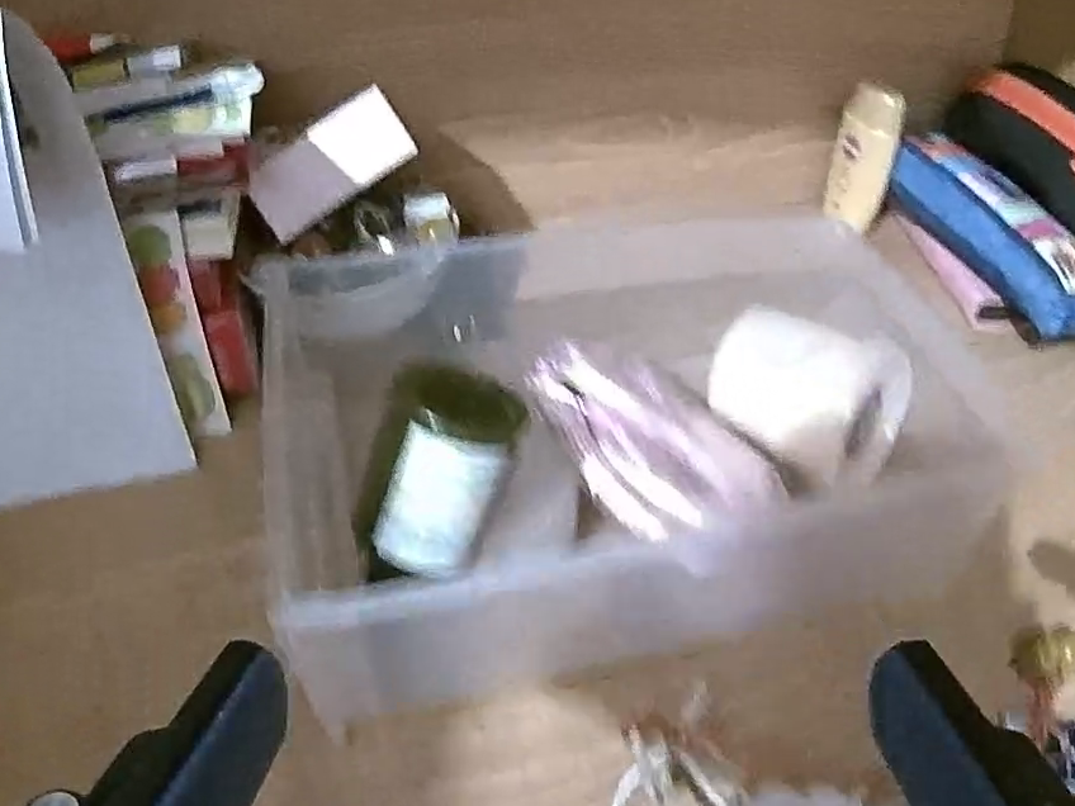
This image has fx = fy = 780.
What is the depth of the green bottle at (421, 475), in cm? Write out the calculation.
Physical size ≈ 3.8 cm
Edges: (369, 460), (497, 498)
Size in pixels = √((497 - 369)² + (498 - 460)²) = 134 px
Distance = focal length × physical size / size in pixels = 780 × 3.8 / 134 = 22.1 cm
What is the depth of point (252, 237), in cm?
31.4
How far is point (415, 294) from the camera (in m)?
0.31
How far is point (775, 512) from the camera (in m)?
0.21
